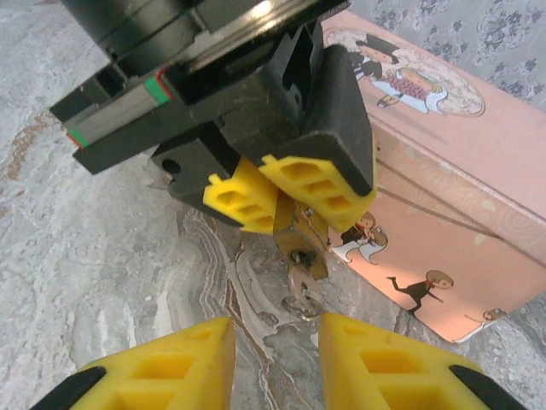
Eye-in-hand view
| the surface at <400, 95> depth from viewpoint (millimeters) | 176 |
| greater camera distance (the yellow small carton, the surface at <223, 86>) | not in frame |
